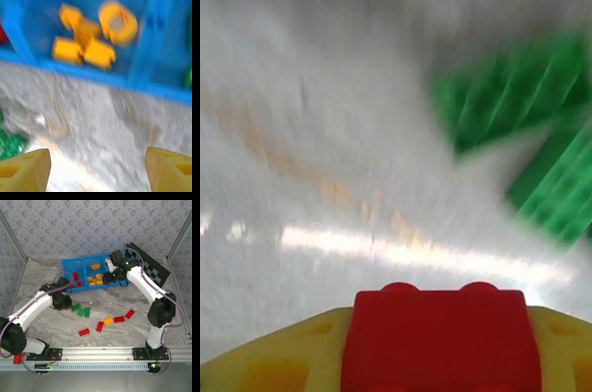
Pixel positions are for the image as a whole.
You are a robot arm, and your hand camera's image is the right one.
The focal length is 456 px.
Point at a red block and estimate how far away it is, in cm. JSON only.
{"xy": [439, 349], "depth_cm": 6.4}
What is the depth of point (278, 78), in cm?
17.7
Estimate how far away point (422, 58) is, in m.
0.183
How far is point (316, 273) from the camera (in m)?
0.204
